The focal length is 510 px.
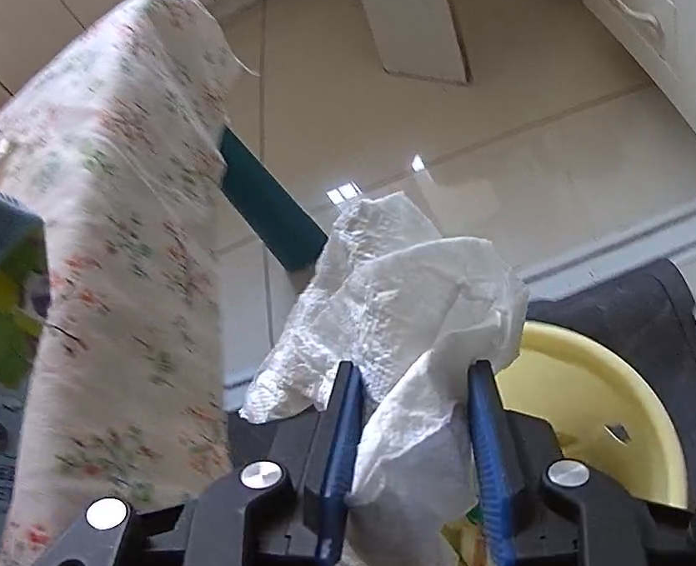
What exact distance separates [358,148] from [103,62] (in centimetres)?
50.1

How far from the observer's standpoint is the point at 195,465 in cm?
24.9

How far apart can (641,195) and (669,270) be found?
12.6 centimetres

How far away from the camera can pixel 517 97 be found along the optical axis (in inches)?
28.04

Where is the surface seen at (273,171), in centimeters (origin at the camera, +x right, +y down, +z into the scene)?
(-13.0, -18.9, 86.0)

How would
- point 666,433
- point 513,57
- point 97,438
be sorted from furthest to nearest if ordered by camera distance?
1. point 513,57
2. point 666,433
3. point 97,438

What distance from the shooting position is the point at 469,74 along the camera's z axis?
764 millimetres

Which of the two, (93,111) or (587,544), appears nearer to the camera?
(587,544)

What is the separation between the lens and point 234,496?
0.246ft

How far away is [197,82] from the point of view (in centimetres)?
47.0

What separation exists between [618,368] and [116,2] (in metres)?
1.44

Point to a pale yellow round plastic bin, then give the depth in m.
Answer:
(633, 404), 0.259 m

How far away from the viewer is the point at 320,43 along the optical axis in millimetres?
1003

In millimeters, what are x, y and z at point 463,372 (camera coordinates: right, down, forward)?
(26, 20, 112)

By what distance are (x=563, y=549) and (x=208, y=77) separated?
0.53 meters

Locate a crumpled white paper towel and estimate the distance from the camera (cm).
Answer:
(408, 329), 11.6 cm

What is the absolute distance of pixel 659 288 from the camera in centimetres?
47.8

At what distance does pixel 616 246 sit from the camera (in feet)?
1.79

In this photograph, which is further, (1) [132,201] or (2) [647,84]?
(2) [647,84]
